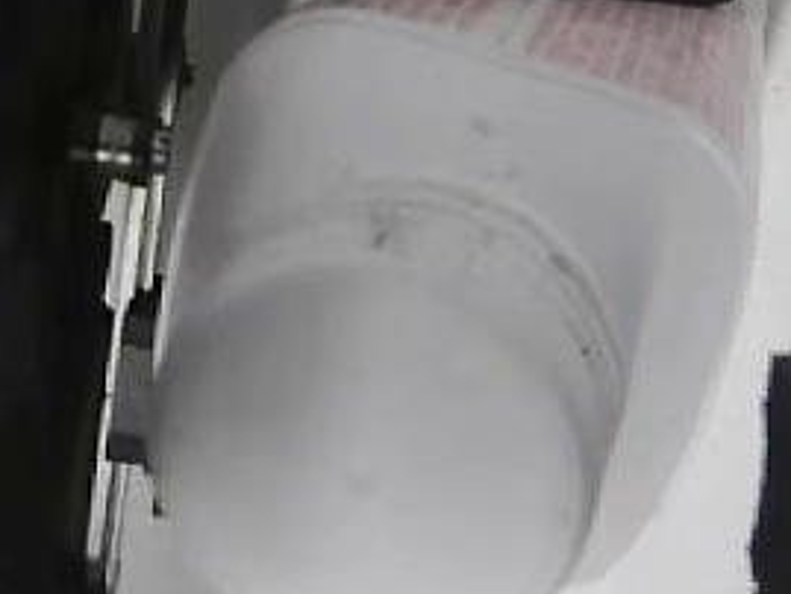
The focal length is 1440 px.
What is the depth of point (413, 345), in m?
0.113
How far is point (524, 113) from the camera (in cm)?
13.2
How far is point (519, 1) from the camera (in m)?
0.157
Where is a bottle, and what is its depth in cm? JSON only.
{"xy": [460, 248], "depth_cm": 11.6}
